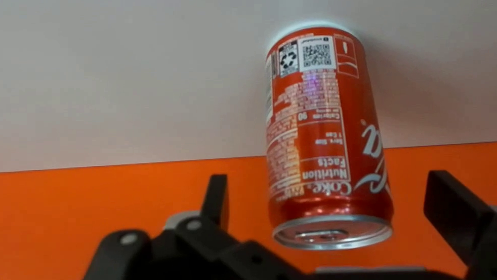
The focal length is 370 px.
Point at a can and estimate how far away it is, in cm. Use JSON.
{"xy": [319, 118], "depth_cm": 17.4}
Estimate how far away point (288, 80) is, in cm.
18.9
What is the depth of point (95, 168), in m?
0.384
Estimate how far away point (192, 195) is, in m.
0.348
